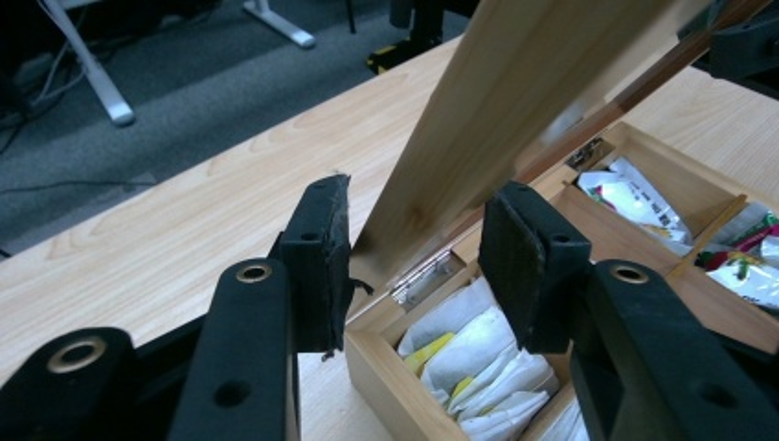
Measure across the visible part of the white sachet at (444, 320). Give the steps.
Actual size ≈ 1.5 cm
Edges: (435, 307), (453, 331)
Size in pixels = √((453 − 435)² + (331 − 307)²) = 30 px
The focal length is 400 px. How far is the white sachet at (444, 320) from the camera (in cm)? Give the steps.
Depth = focal length × actual size ÷ size in pixels = 400 × 1.5 ÷ 30 = 20.0 cm
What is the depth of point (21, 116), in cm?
140.0
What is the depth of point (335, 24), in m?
1.819
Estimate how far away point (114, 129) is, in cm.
136.5
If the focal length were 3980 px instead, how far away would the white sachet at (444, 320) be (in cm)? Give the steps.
Depth = focal length × actual size ÷ size in pixels = 3980 × 1.5 ÷ 30 = 199.0 cm
